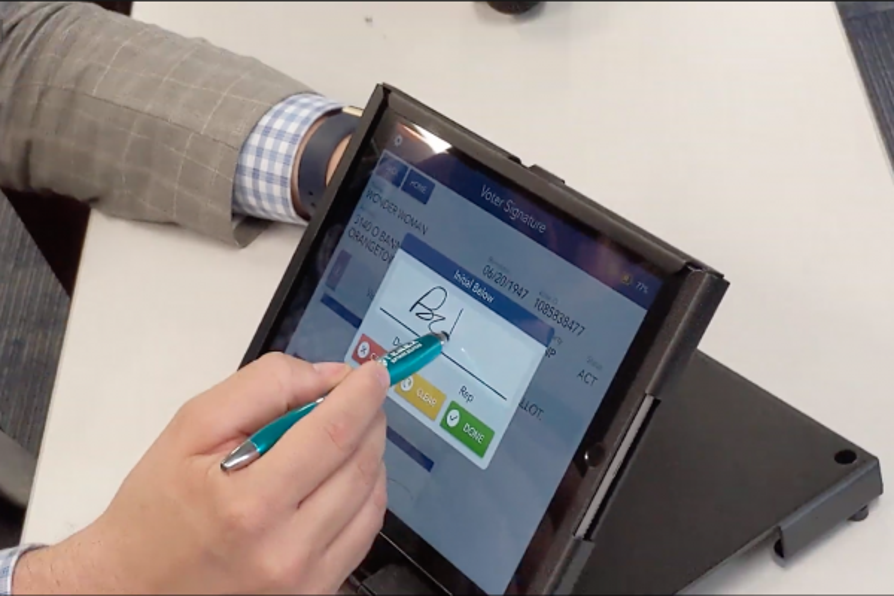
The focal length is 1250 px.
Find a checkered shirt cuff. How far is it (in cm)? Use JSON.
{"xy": [274, 158], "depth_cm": 75.9}
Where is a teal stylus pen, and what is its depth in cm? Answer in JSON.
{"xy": [397, 374], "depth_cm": 55.7}
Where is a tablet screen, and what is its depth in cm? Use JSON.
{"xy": [498, 343], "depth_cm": 58.6}
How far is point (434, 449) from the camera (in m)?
0.602
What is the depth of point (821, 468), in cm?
60.2
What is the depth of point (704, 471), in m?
0.615
